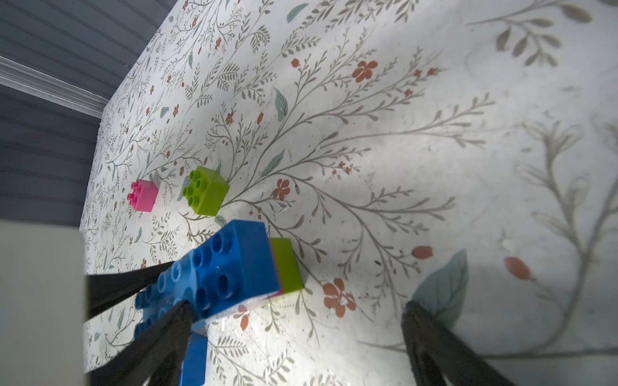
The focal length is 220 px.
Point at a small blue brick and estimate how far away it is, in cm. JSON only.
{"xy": [226, 272], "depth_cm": 8.9}
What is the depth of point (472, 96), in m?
0.10
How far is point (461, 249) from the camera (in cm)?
9.1
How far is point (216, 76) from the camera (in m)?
0.25
